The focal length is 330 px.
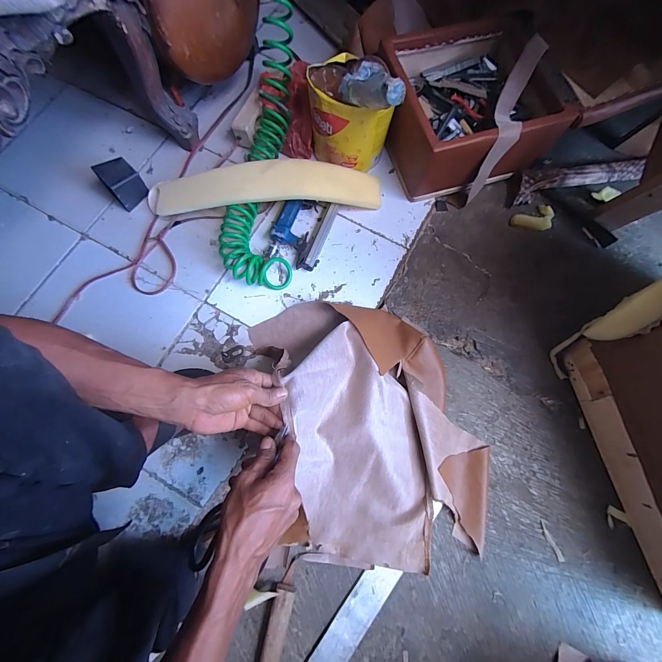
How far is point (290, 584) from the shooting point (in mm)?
508

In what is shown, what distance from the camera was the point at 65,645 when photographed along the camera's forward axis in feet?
0.775

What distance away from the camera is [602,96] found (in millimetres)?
595

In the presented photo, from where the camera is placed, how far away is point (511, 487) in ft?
1.811

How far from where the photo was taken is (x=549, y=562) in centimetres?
52.1

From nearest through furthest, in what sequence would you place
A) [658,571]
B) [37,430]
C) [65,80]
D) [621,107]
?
[37,430]
[658,571]
[621,107]
[65,80]

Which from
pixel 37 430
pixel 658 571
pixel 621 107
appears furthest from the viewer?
pixel 621 107

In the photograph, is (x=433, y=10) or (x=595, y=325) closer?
(x=595, y=325)

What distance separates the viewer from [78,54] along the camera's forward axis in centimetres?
68.5

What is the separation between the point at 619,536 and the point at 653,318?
1.194ft

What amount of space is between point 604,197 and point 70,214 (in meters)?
1.085

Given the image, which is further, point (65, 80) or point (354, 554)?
point (65, 80)

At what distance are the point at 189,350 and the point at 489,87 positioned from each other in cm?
79.1

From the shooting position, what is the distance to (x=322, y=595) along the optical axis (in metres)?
0.505

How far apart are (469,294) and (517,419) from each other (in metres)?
0.245

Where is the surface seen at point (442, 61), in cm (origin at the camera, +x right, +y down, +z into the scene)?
(23.5, -56.7, 68.8)

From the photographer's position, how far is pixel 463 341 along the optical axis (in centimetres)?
62.5

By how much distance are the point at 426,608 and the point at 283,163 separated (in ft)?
2.602

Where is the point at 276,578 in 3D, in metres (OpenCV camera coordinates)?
(-0.086, 0.387, 0.511)

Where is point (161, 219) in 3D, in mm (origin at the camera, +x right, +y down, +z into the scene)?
(-341, -225, 660)

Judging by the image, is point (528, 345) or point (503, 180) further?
point (503, 180)

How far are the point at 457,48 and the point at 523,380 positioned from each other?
68.0 cm

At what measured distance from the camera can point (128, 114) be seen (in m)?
0.727
